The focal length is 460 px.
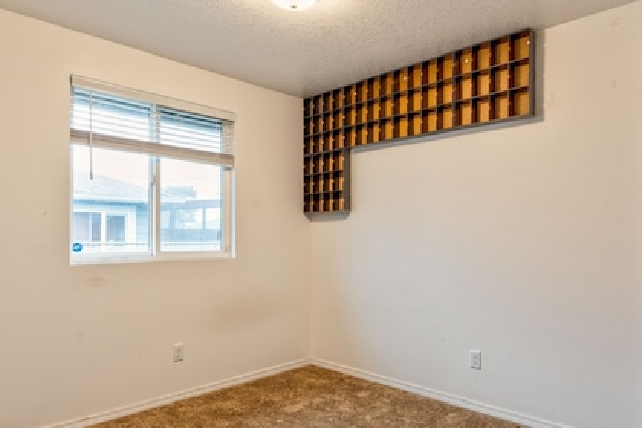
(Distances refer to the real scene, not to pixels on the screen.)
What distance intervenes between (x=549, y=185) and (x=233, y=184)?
2293 millimetres

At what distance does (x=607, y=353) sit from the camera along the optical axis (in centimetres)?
243

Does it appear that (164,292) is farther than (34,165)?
Yes

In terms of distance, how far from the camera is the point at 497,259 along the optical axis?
9.56 ft

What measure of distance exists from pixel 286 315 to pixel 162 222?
1.35 m

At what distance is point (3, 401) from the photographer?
100 inches

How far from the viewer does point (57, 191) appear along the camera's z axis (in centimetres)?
279

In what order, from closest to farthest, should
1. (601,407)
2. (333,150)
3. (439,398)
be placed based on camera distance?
(601,407) → (439,398) → (333,150)

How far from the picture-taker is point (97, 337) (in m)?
2.91

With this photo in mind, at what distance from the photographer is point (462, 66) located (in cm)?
305

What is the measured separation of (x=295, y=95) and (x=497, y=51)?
1.83 metres

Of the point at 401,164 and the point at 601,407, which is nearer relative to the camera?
the point at 601,407

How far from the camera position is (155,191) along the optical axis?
3302 mm

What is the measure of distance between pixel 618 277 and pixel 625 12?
142 centimetres

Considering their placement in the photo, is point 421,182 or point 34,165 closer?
point 34,165

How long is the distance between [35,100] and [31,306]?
1.18 metres

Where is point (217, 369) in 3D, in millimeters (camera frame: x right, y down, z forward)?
(-783, 1191, 3492)

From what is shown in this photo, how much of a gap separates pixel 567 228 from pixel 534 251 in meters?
0.24

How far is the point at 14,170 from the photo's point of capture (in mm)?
2644

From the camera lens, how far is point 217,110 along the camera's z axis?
11.8 ft

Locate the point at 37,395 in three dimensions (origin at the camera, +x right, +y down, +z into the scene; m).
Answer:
(-1.62, 1.05, 2.66)

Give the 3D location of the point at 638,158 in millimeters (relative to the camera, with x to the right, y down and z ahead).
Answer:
(1665, -290, 2351)

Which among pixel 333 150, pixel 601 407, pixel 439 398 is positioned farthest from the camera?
pixel 333 150
